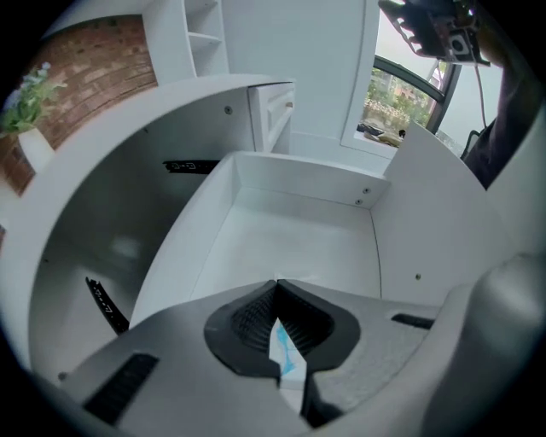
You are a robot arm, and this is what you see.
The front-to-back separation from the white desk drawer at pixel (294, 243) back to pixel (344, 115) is 0.57 m.
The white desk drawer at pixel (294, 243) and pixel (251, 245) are 0.07 m apart.
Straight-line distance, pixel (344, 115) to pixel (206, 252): 1.25 m.
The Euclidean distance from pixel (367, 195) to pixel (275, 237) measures 0.20 m.
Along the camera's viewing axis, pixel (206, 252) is 0.20 m out.
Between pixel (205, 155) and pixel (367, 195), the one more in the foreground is pixel (367, 195).
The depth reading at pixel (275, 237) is 0.22 m.
